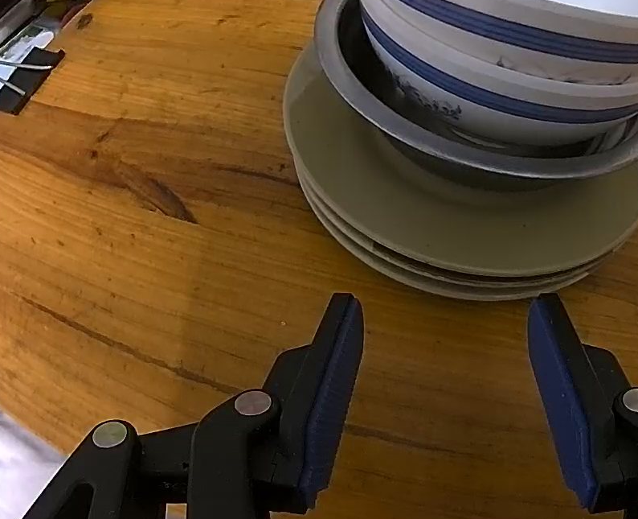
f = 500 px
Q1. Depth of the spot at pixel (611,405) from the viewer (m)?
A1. 0.073 metres.

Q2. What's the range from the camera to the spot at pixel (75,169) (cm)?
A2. 21.7 centimetres.

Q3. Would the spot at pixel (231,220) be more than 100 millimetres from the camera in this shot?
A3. Yes.

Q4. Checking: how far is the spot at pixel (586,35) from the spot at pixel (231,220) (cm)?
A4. 14.7 centimetres.

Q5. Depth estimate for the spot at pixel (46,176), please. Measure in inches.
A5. 8.5 inches.

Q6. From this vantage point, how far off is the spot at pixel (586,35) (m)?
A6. 0.090 metres.

